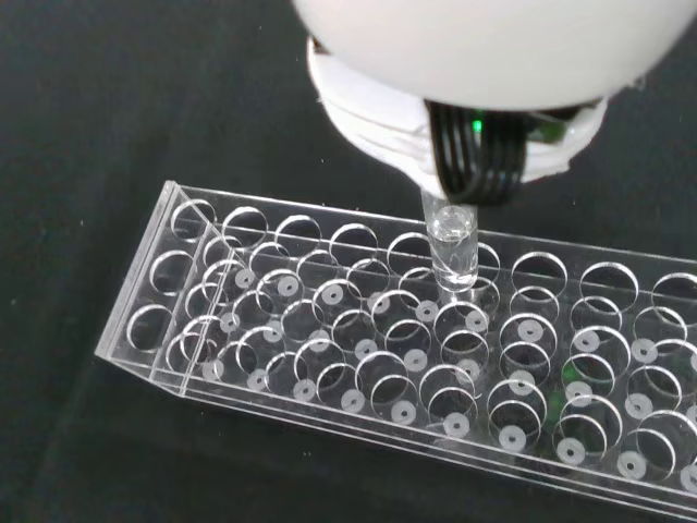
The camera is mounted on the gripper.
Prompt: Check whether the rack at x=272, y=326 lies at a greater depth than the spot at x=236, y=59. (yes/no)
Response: no

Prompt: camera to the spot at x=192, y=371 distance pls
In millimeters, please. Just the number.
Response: 321

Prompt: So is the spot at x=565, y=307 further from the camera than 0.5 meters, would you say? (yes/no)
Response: no

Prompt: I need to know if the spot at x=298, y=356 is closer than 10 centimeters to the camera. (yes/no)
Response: no

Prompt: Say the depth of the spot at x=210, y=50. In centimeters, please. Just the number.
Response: 40.7

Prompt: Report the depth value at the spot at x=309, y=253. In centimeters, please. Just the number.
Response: 33.3

